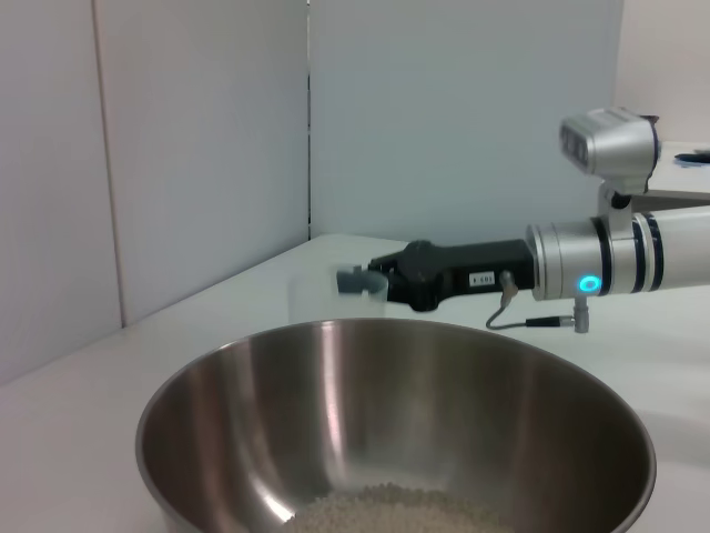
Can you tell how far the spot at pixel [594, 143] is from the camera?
0.400 meters
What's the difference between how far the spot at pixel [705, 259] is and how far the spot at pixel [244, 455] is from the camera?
0.081 meters
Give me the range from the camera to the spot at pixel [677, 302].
0.712 meters
